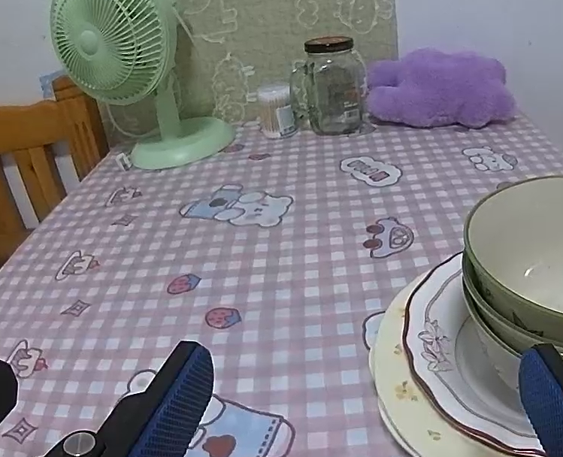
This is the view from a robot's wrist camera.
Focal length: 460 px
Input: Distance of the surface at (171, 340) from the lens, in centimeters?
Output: 35.8 centimeters
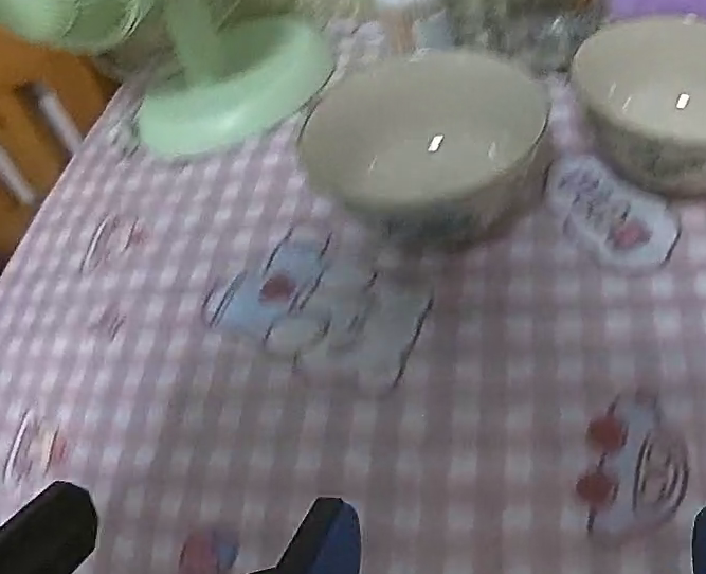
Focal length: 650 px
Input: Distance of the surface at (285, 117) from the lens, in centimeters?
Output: 47.6 centimeters
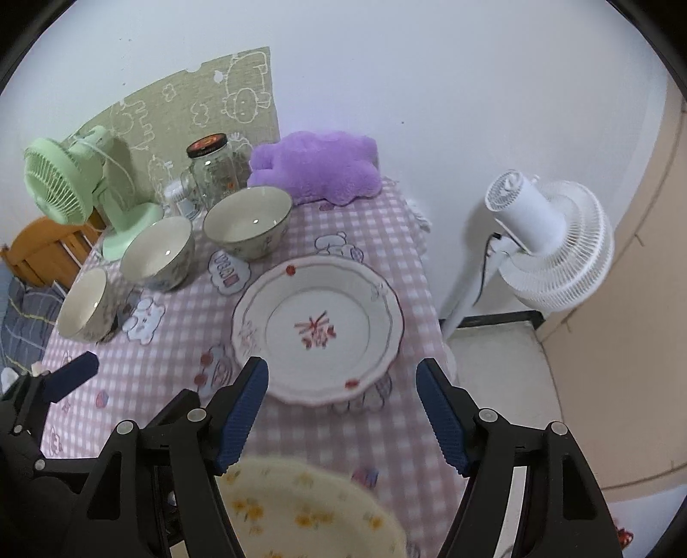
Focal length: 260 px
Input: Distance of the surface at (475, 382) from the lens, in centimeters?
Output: 94.9 centimeters
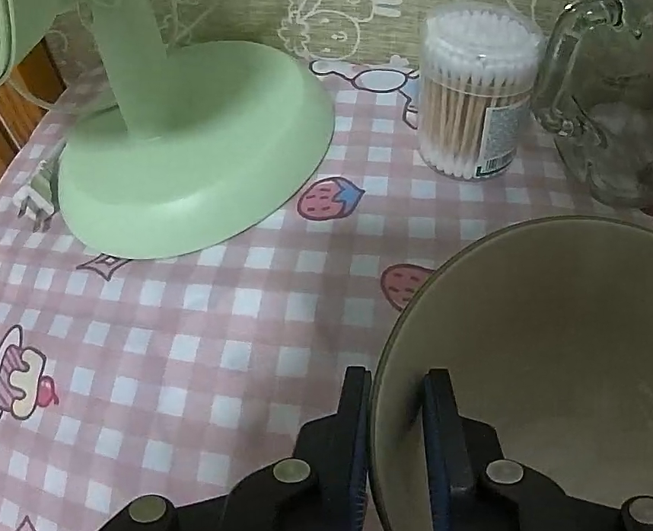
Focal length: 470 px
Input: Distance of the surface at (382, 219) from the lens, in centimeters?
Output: 22.0 centimeters
